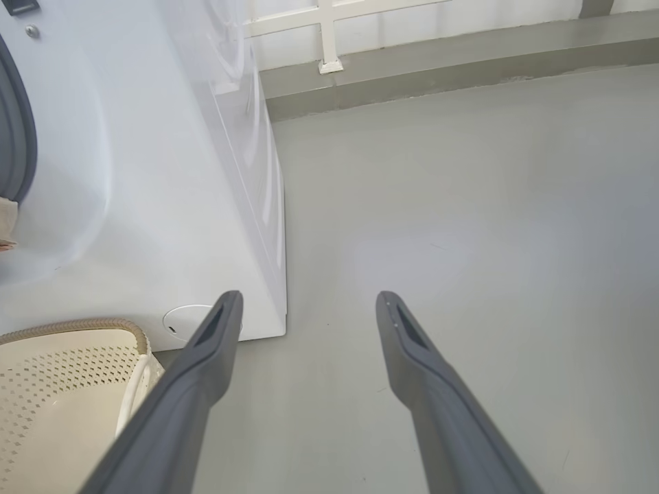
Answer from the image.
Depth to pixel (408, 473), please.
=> 384 mm
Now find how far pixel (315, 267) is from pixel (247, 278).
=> 222 mm
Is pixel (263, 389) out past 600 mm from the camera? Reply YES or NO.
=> NO
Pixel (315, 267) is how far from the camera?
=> 609 mm
